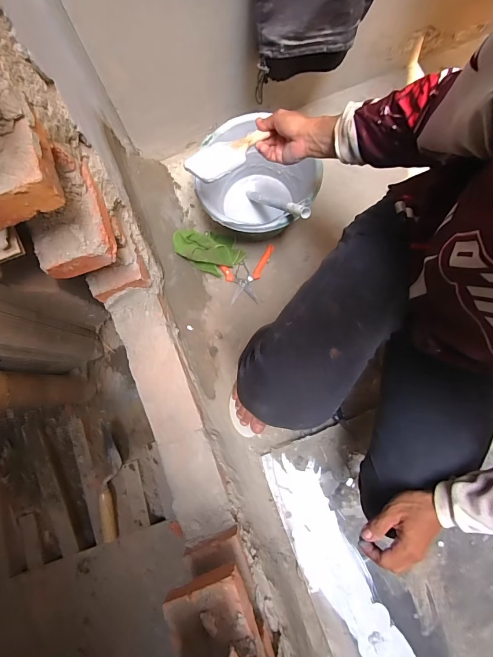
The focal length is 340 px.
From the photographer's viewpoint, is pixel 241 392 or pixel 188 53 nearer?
pixel 241 392

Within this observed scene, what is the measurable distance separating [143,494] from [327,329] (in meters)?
0.707

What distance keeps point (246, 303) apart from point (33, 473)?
0.691m

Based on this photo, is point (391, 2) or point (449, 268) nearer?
point (449, 268)

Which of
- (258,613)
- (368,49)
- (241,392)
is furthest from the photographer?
(368,49)

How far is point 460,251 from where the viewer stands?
291 millimetres

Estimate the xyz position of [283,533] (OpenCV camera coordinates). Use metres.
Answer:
(0.080, 0.446, 0.739)

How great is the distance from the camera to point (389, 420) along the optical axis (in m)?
0.564

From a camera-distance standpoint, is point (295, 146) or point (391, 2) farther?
point (391, 2)

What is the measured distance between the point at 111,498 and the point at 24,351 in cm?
41.2

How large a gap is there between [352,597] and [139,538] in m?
0.484

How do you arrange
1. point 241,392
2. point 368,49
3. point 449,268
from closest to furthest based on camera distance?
point 449,268
point 241,392
point 368,49

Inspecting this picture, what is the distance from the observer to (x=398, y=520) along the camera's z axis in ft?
1.568

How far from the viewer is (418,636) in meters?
0.657

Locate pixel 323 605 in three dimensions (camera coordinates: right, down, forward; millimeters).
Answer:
(157, 562, 690)

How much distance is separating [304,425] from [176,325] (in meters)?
0.474

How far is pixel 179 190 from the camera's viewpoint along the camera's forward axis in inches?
36.28

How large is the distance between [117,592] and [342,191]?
1115mm

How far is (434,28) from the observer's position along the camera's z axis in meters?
0.870

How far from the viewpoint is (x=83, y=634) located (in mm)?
774

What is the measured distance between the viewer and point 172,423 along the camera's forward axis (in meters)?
0.654

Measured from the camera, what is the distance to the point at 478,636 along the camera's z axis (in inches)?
26.14

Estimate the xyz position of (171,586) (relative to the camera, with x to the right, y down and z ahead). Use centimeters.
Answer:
(-16.7, 57.5, 75.7)
